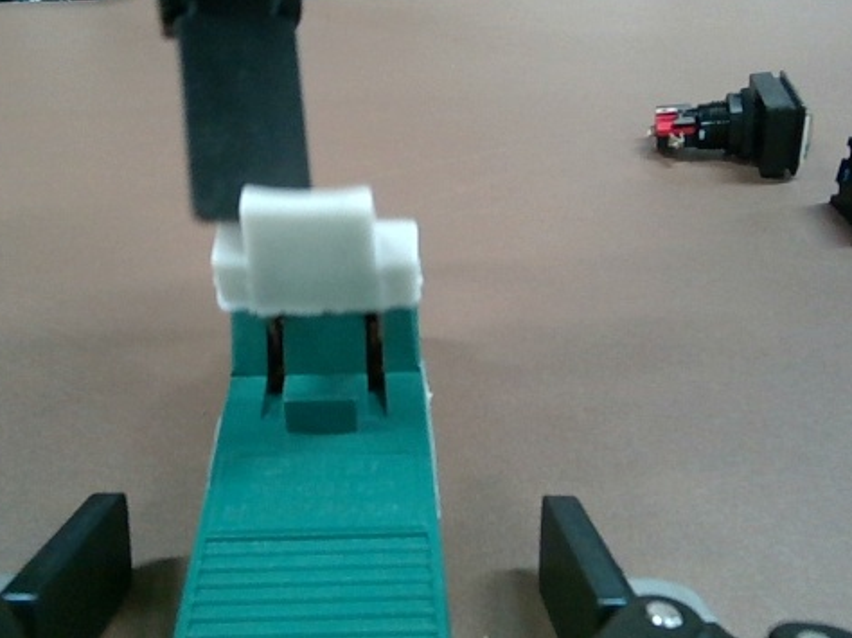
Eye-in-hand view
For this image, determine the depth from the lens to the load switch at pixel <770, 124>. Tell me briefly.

Somewhere near 11.6 in.

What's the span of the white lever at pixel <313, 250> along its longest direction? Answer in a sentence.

It comes to about 1.7 in.

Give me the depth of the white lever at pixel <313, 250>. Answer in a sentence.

The camera is 5.1 in from the white lever at pixel <313, 250>.

